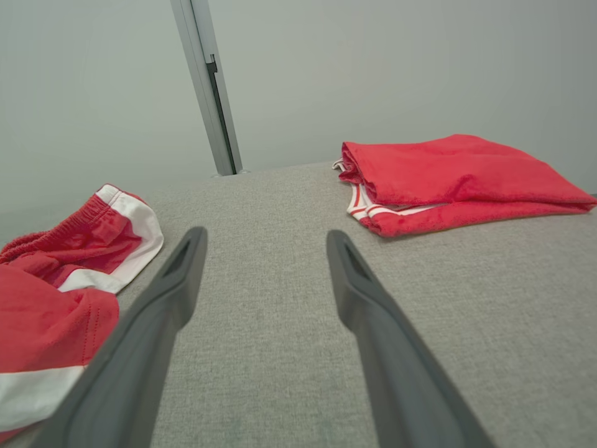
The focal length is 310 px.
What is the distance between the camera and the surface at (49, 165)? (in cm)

68.7 centimeters

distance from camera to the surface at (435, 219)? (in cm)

27.4 centimeters

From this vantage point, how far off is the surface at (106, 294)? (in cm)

20.3 centimeters

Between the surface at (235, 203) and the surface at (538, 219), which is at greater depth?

The surface at (235, 203)

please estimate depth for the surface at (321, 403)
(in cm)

16.6 centimeters

